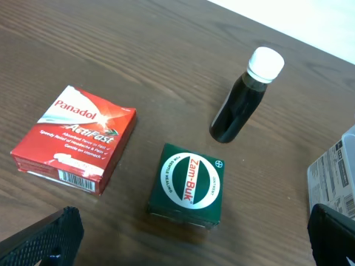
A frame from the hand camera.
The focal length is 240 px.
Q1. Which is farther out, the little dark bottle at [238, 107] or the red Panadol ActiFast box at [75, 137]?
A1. The little dark bottle.

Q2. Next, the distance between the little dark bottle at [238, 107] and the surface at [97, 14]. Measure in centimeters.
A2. 28.7 centimeters.

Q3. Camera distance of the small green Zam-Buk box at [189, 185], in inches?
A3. 8.4 inches.

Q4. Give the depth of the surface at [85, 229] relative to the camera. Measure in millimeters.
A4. 195 millimeters.

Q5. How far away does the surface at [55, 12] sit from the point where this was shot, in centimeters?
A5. 35.9 centimeters.

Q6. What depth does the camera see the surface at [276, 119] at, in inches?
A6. 13.3 inches.

